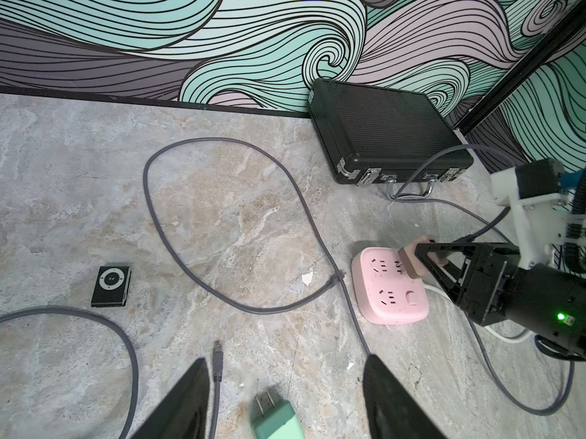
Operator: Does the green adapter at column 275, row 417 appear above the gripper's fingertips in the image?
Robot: no
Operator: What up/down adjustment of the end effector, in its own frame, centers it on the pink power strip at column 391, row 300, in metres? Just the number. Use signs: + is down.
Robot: 0.144
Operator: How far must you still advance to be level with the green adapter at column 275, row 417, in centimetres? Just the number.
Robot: 7.0
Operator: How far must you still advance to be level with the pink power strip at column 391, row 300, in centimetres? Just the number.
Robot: 18.6
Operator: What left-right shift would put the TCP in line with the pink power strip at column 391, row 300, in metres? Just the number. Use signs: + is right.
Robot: 0.140
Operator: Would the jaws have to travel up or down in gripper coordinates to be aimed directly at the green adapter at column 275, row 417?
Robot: down
